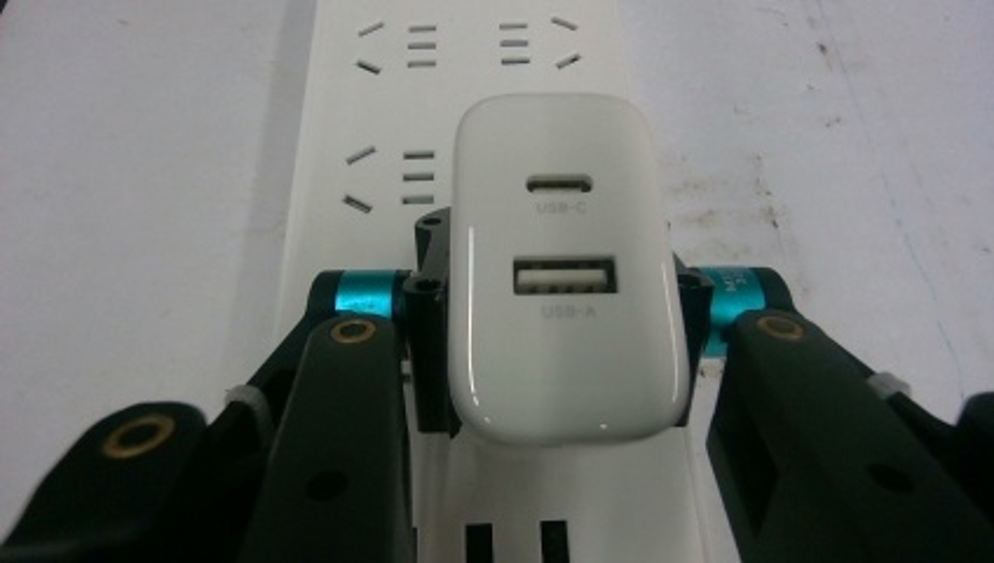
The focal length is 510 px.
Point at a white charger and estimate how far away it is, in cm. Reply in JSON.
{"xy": [568, 346], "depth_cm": 7.0}
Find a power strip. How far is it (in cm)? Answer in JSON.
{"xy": [516, 505], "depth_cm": 9.5}
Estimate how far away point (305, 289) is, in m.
0.112
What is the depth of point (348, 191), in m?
0.121
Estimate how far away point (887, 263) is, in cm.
14.6
